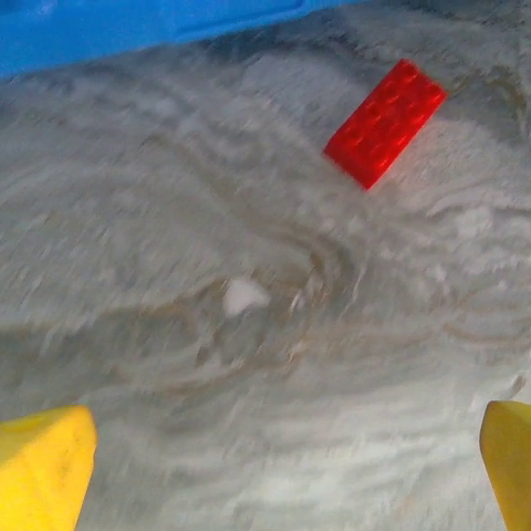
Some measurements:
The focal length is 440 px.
How far must the jaws travel forward to reach the level of the loose red lego brick at column 385, row 123, in centimeters?
16.0 centimetres
gripper to the blue tray at column 87, row 33 move?? left right up down fwd back
I need it in centimeters.
left: 8.4 centimetres, up: 8.2 centimetres, forward: 13.6 centimetres
Across and up/down, how far is the loose red lego brick at column 385, row 123 from where the TCP is pointing, in centimeters?
right: 5.0 centimetres, up: 4.3 centimetres
